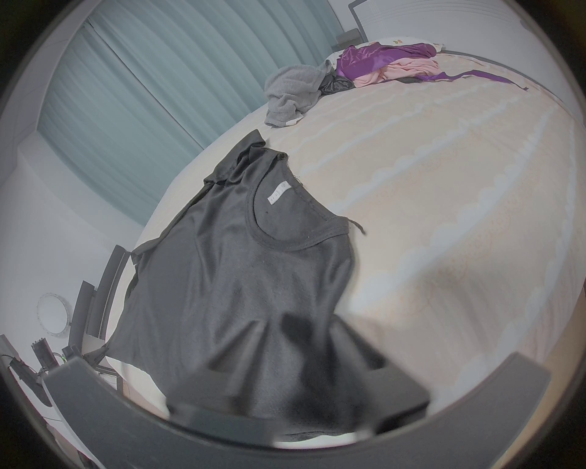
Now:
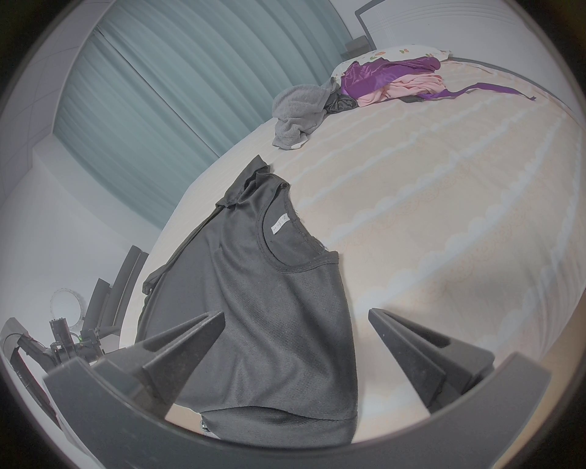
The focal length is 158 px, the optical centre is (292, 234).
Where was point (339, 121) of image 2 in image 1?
[336, 99]
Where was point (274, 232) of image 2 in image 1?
[271, 202]
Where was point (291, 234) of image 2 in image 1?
[292, 203]
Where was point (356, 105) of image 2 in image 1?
[352, 86]
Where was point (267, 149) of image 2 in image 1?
[260, 128]
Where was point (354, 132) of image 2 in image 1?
[355, 106]
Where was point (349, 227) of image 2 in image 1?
[369, 186]
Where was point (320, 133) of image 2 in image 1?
[316, 110]
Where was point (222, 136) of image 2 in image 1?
[207, 127]
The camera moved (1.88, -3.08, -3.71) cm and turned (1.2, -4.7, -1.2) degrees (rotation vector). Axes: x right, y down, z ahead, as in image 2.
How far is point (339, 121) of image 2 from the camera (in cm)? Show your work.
Match in image 1: (336, 99)
Lens distortion: too large to triangulate
Depth by eye ≈ 33.2 cm
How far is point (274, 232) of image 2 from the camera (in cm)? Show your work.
Match in image 1: (271, 202)
Lens distortion: small
With the camera's turn undone = (271, 202) rotated by (-1.2, 4.7, 1.2) degrees = (285, 205)
Shift in y = 205 − 232 = -27 px
Pixels from centre = 205 − 234 = -29 px
Depth = (focal length × move down − pixels from centre × move ahead) ÷ shift = (158 × (-3.08) − (-29) × (-3.71)) ÷ (-27) = (-486.64 − 107.59) ÷ (-27) = -594.23 ÷ (-27) = 22.0 cm
